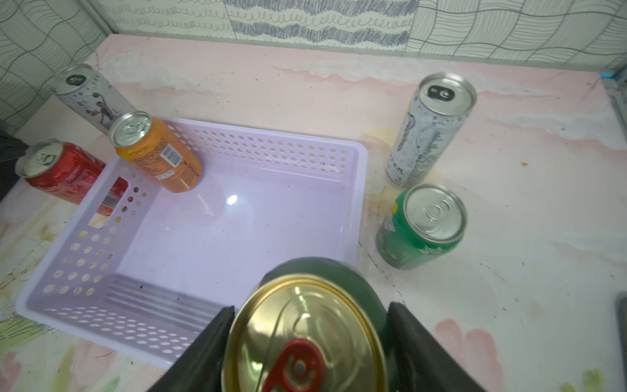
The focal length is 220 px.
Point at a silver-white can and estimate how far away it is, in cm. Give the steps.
Location: (445, 95)
Endpoints: (406, 117), (449, 142)
Apparent size = √((449 - 406)² + (142 - 117)²) = 50 px
Real size ≈ 5.1 cm
Distance from the camera = focal length · real size / apparent size = 220 · 5.1 / 50 = 22.4 cm
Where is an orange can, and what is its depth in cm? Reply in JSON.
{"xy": [147, 144], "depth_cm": 27.1}
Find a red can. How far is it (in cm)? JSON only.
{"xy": [57, 166], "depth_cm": 26.7}
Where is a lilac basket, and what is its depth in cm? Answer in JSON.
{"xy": [131, 285], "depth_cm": 30.7}
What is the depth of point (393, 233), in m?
0.219
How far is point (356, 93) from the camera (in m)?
0.428
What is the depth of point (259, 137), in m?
0.304
